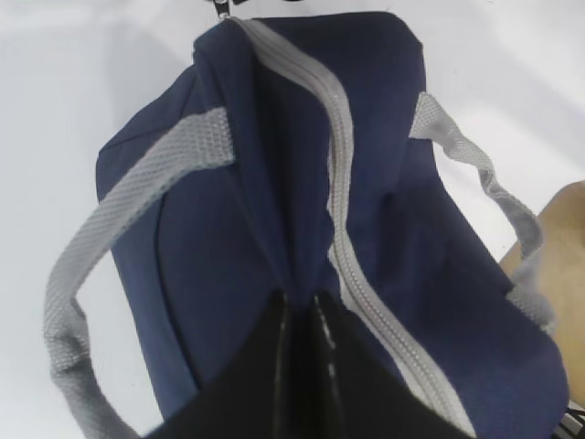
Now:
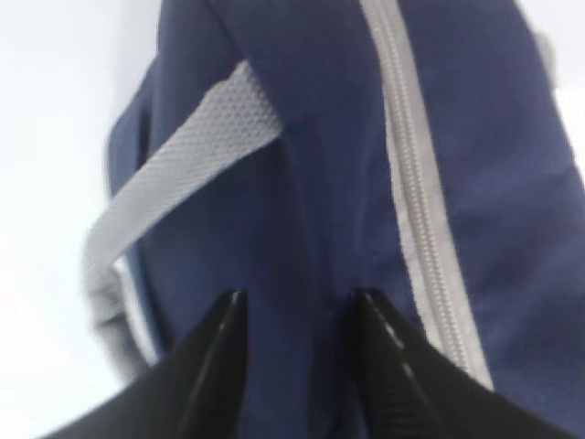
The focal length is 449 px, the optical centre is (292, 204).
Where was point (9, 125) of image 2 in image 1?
[28, 131]
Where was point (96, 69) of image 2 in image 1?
[93, 92]
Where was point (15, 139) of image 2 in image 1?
[32, 141]
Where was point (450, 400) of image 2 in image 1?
on the gripper
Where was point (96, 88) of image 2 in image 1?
[93, 105]
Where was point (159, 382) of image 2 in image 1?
on the gripper
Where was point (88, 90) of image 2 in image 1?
[87, 106]
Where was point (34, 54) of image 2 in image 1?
[47, 81]
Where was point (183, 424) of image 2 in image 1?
on the gripper
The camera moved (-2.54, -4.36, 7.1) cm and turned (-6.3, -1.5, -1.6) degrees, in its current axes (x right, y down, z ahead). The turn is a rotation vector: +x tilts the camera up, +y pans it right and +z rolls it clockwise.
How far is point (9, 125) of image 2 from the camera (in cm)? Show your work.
In image 1: (28, 131)
Lens distortion: small
Corrected for the turn = (28, 131) rotated by (6.3, 1.5, 1.6) degrees = (40, 73)
Parallax in y = 73 − 125 = -52 px
Pixels from centre = 73 − 204 = -131 px
Depth = (focal length × move down − pixels from centre × move ahead) ÷ parallax = (449 × (-4.36) − (-131) × 7.1) ÷ (-52) = (-1957.64 − (-930.1)) ÷ (-52) = -1027.54 ÷ (-52) = 19.8 cm
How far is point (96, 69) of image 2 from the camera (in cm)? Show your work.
In image 1: (93, 92)
Lens distortion: small
Corrected for the turn = (93, 92) rotated by (6.3, 1.5, 1.6) degrees = (104, 34)
Parallax in y = 34 − 69 = -35 px
Pixels from centre = 34 − 204 = -170 px
Depth = (focal length × move down − pixels from centre × move ahead) ÷ parallax = (449 × (-4.36) − (-170) × 7.1) ÷ (-35) = (-1957.64 − (-1207)) ÷ (-35) = -750.64 ÷ (-35) = 21.4 cm
